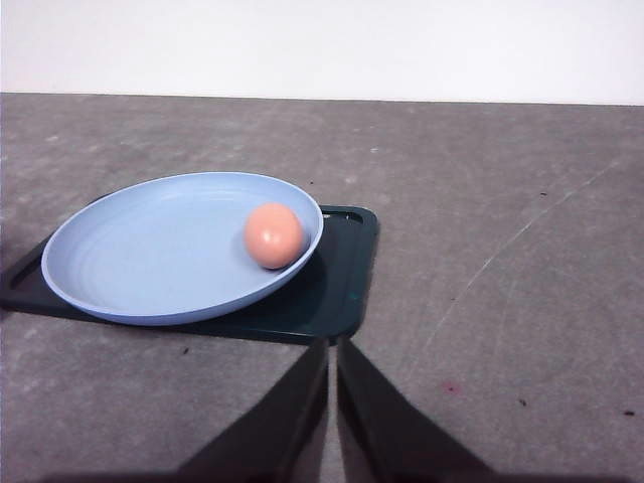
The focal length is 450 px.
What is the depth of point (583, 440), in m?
0.228
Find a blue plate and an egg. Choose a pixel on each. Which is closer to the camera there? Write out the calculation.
Blue plate: pixel (153, 256), depth ~ 35.9 cm
Egg: pixel (274, 233), depth ~ 31.7 cm
Depths: 31.7 < 35.9
Closer: egg
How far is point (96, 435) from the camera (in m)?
0.237
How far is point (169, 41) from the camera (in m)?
0.726
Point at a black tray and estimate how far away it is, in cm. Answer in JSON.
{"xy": [320, 304], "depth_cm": 31.2}
